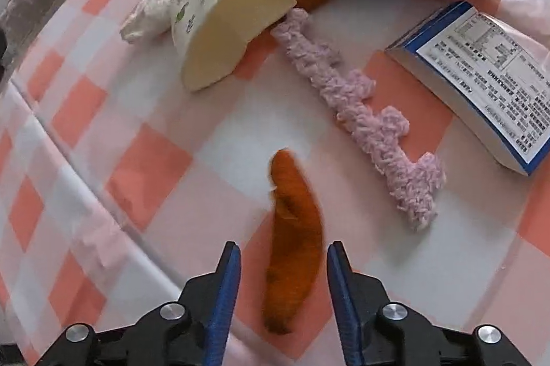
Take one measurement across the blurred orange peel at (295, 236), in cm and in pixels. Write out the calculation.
Real size ≈ 8.4 cm
Opposite edges: (290, 332), (299, 166)
Size in the image = √((299 − 290)² + (332 − 166)²) = 166 px
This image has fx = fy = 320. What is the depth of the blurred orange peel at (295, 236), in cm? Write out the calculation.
Distance = focal length × real size / size in the image = 320 × 8.4 / 166 = 16.2 cm
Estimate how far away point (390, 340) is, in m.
0.070
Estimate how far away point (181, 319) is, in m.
0.073
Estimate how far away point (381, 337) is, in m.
0.071
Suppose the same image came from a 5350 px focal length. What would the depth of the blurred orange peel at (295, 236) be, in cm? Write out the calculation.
Distance = focal length × real size / size in the image = 5350 × 8.4 / 166 = 270.7 cm
